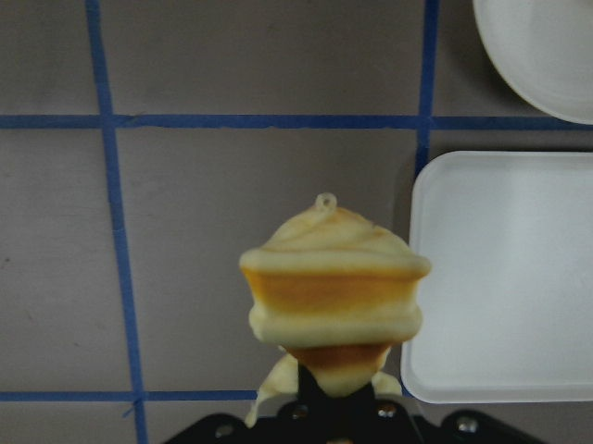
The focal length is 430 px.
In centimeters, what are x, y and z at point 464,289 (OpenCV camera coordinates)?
(14.0, 5.7, 36.4)

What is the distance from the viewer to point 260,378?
38.4cm

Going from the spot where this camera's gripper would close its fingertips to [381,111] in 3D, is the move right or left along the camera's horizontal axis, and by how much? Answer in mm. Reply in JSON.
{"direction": "right", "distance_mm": 50}

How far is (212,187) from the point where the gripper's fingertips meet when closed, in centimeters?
21.1

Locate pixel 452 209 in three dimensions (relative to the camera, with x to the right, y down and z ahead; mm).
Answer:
(123, -10, 345)

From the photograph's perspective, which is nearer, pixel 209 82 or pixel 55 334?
pixel 209 82

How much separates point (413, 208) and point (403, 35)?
0.13 metres

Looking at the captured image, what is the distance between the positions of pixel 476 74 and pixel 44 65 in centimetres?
31.5

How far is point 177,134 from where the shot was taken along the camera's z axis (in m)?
0.33

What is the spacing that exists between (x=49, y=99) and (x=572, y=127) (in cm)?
39.4

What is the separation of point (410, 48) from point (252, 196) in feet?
0.53

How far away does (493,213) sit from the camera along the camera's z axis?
34.6 centimetres

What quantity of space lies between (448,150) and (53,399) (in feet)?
1.32

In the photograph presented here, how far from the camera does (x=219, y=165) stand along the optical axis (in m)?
0.33

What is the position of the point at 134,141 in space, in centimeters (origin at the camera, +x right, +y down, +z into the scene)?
(-12.4, -6.1, 32.5)

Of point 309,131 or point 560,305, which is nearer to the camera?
point 309,131

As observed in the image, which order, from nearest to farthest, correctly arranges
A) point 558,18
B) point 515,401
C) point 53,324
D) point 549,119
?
point 558,18
point 549,119
point 53,324
point 515,401

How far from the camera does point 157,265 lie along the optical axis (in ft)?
1.16

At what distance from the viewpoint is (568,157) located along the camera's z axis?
0.33 m

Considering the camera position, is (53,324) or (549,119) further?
(53,324)

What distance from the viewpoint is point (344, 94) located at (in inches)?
12.60

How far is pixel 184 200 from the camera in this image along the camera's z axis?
33.9 centimetres

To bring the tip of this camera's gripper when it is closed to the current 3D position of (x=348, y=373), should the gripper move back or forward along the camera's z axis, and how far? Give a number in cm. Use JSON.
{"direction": "back", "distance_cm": 2.6}

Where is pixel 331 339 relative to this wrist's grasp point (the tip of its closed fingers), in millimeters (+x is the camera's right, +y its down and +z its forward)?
(-2, -23, -35)

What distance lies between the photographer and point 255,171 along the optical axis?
0.33 meters

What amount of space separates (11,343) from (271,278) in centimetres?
35.3

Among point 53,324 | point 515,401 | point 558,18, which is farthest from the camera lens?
point 515,401
